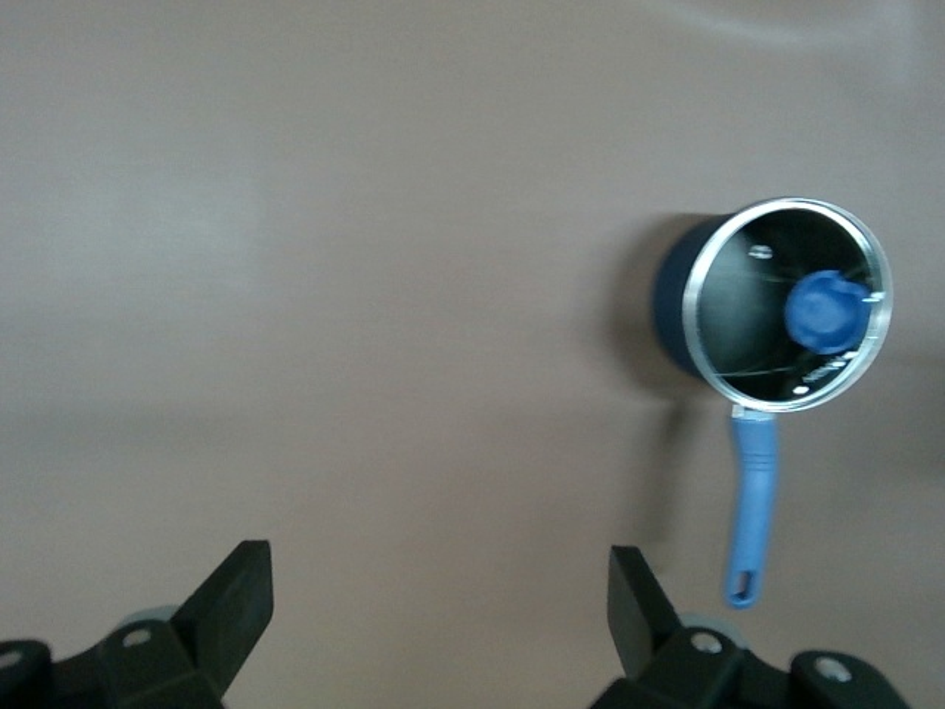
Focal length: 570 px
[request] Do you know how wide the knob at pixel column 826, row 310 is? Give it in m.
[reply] I'd estimate 0.062 m.
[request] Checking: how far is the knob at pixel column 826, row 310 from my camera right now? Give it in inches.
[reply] It's 16.4 in away.
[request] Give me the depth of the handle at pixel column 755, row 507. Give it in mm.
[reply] Somewhere near 477 mm.
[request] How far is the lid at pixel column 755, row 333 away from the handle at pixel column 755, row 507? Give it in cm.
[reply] About 15.7 cm apart.
